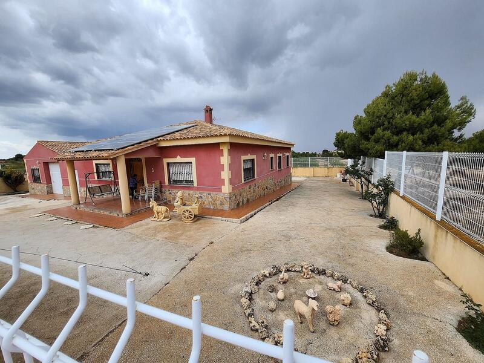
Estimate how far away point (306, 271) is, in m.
4.098
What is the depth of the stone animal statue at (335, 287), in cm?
364.7
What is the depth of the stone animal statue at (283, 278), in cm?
388.9
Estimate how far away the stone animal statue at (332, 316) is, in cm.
291.0
